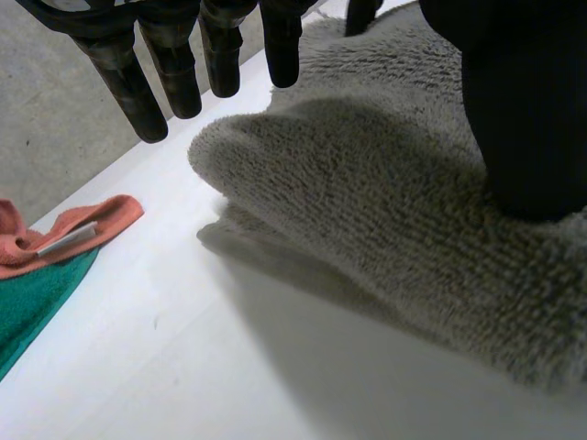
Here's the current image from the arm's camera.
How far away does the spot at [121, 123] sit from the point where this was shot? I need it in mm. Roughly 621 mm
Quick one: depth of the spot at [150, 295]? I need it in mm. Roughly 225 mm
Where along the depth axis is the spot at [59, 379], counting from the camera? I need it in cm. Roughly 20.8 cm
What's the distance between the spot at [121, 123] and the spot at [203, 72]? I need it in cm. Roughly 17.1 cm
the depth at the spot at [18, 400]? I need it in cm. Roughly 21.2 cm
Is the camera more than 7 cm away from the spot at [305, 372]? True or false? True
